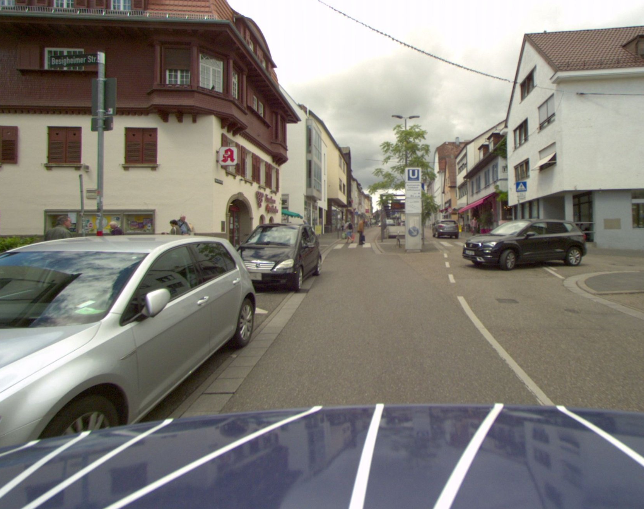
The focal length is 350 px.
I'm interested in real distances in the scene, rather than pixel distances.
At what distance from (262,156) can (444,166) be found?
50435mm

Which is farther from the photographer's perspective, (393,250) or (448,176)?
(448,176)

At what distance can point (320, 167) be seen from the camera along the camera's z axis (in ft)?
111

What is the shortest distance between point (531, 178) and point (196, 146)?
1891 cm

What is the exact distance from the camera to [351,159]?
5663 cm

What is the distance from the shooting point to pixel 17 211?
52.4ft

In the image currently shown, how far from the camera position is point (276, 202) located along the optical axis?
22789 mm

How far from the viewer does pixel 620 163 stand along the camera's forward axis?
15.0 m

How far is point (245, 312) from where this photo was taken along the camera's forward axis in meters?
5.03

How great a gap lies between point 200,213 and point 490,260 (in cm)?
1142

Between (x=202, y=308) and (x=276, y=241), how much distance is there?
660cm

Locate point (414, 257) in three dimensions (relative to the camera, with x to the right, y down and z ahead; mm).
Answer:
(4104, 149, 14938)

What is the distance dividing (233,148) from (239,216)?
3621 mm

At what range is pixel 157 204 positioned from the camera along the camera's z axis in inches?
610

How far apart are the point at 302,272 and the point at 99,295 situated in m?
5.27

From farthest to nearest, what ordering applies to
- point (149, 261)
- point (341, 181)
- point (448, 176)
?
point (448, 176)
point (341, 181)
point (149, 261)

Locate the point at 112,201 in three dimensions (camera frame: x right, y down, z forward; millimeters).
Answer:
(-8201, -2178, 15667)

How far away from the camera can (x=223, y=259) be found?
472 cm

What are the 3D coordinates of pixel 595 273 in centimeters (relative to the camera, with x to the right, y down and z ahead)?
(851, 64, 979)

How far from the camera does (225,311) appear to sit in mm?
4165

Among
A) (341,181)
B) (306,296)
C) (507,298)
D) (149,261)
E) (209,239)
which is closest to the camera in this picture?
(149,261)

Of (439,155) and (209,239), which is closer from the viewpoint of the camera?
(209,239)

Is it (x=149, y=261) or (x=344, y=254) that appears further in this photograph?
(x=344, y=254)
